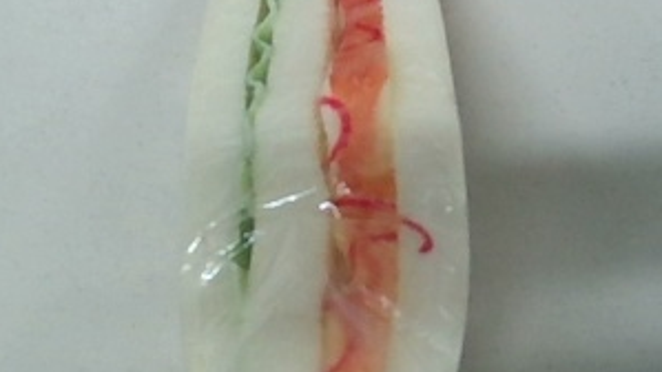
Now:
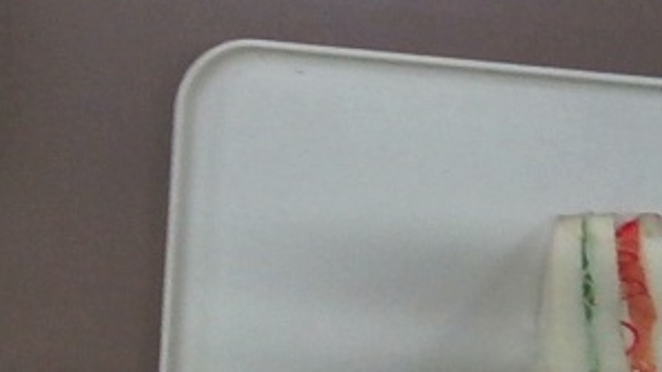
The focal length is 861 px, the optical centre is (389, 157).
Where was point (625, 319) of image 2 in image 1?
[328, 97]
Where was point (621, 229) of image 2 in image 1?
out of view
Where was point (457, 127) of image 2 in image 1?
out of view
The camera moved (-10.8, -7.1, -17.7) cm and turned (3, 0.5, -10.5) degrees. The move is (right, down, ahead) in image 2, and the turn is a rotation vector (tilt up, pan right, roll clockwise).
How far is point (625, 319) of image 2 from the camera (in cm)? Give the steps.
Match in image 1: (328, 97)
Lens distortion: small
Corrected for the turn = (328, 97) rotated by (-3, -0.5, 10.5) degrees = (328, 131)
Disparity in x = 328 - 625 = -297 px
Pixels from centre = 328 - 389 = -61 px
Depth = (focal length * move right - pixels from centre * move ahead) / disparity = (861 * (-10.8) - (-61) * (-17.7)) / (-297) = (-9298.8 - 1079.7) / (-297) = -10378.5 / (-297) = 34.9 cm
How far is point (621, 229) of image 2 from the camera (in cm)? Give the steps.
Match in image 1: out of view, so can't triangulate
Depth by eye ≈ 38.3 cm
